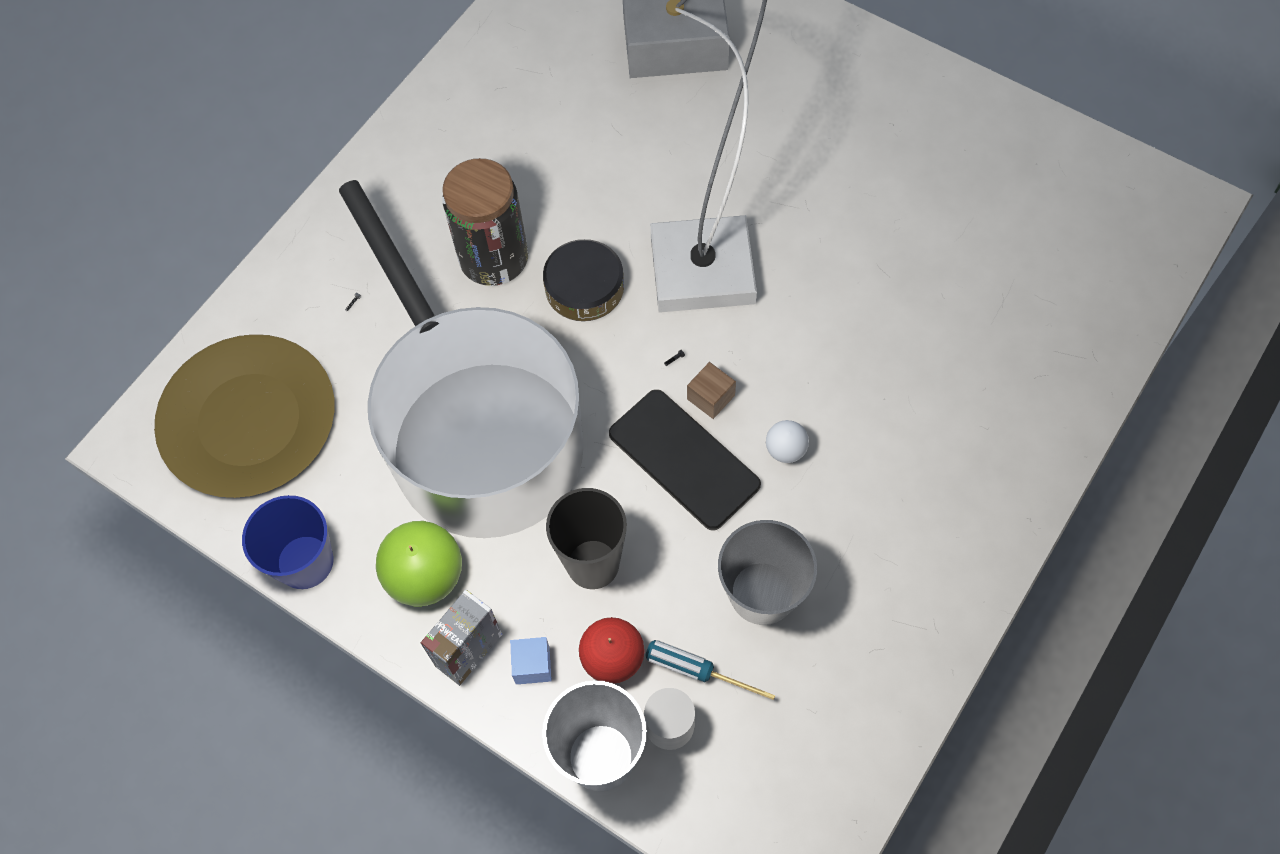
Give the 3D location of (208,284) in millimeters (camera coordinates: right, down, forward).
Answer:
(-773, -255, 2447)

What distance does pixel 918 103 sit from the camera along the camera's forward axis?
155.8 centimetres

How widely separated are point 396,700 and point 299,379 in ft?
2.790

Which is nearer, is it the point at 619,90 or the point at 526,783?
the point at 619,90

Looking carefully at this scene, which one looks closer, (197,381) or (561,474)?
(561,474)

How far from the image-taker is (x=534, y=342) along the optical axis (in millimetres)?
1354

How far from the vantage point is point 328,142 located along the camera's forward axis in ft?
8.429

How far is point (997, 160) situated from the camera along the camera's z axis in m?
1.523

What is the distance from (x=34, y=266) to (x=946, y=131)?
1.716 m

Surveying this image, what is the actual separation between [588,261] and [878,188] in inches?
13.31

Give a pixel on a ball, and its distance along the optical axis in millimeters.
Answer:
(787, 441), 1343 millimeters

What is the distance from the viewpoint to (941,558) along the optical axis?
4.369 ft

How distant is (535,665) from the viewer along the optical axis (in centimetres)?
126.3

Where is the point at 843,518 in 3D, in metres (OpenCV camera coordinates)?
(0.201, 0.091, 1.351)

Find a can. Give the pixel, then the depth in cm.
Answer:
(583, 280), 143.1 cm

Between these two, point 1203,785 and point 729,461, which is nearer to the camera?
point 729,461

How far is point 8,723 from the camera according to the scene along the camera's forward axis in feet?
6.972

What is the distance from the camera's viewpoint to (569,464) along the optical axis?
1.318 metres

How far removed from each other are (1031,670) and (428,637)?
519 mm
